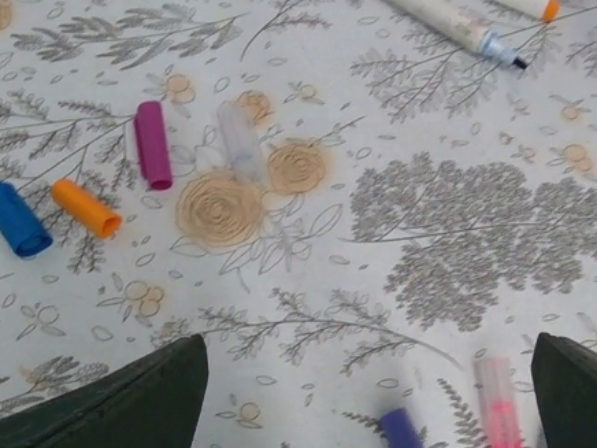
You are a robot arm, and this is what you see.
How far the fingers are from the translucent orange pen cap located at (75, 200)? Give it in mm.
174mm

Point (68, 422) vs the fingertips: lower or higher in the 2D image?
lower

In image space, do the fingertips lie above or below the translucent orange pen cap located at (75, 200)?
below

